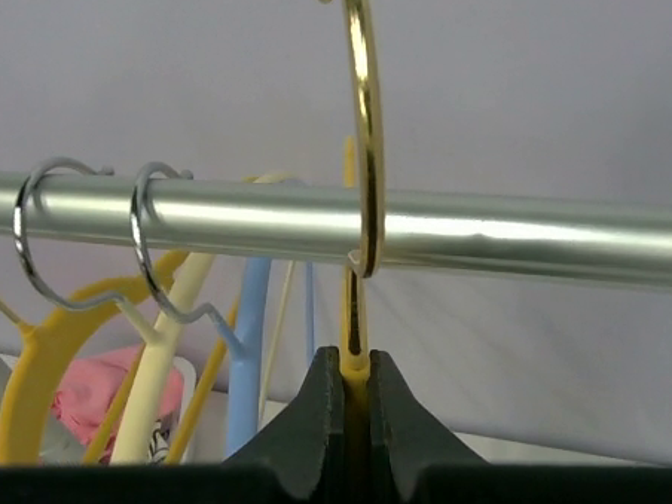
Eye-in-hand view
Looking at this photo, is the spot at <599, 440> or the spot at <421, 222> farther from where the picture was taken? the spot at <599, 440>
Let me know the depth of the spot at <307, 171>. I need it in cm. 45.5 cm
Can you measure the spot at <421, 222> to the spot at <448, 86> in cm? 26.0 cm
If you measured from the camera, would the spot at <619, 28> or the spot at <312, 353> be closer? the spot at <619, 28>
Can you tell how far the spot at <448, 86> is from the camera in cm? 37.1 cm
How far off is the spot at <348, 94> from whoever took this picture in cm? 39.7 cm
need distance the spot at <599, 440> to the spot at <312, 353>
I need it in cm. 32.2 cm
If you measured straight from the spot at <307, 171> to the spot at <348, 94> with a ruler, what would you get in cm? 7.9 cm
